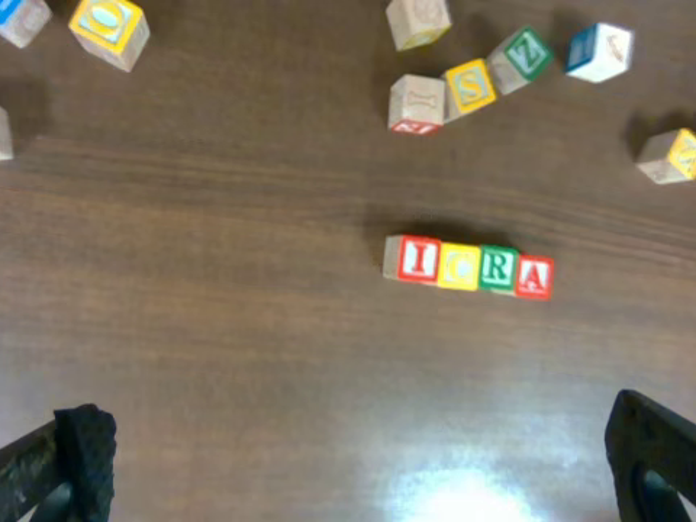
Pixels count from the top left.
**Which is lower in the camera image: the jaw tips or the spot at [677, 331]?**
The jaw tips are lower in the camera image.

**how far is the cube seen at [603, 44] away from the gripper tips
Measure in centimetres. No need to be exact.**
Around 38 centimetres to the cube seen at [603, 44].

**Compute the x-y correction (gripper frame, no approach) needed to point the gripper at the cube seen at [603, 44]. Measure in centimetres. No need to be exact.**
Move the gripper 19 centimetres right and 6 centimetres up.

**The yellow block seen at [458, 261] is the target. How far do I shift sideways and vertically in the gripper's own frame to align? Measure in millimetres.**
Shift 79 millimetres right and 71 millimetres down.

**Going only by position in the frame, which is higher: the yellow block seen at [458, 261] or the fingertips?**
In the frame, the yellow block seen at [458, 261] appears higher than the fingertips.

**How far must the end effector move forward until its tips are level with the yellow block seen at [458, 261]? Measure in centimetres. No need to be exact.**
About 22 centimetres, forward only.

